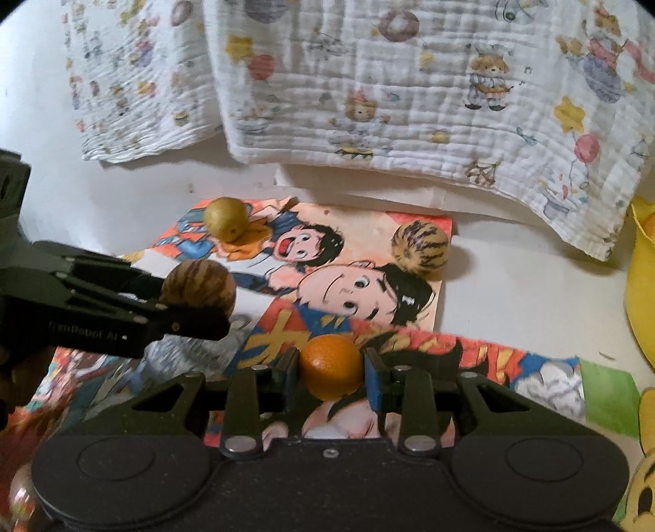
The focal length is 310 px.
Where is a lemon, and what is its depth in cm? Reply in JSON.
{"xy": [226, 215], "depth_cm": 33.2}
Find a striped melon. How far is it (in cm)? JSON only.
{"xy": [419, 244], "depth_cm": 25.0}
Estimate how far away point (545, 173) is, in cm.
20.6
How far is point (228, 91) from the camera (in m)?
0.24
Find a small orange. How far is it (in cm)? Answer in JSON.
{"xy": [330, 366], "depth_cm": 13.0}
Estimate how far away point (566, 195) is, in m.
0.20
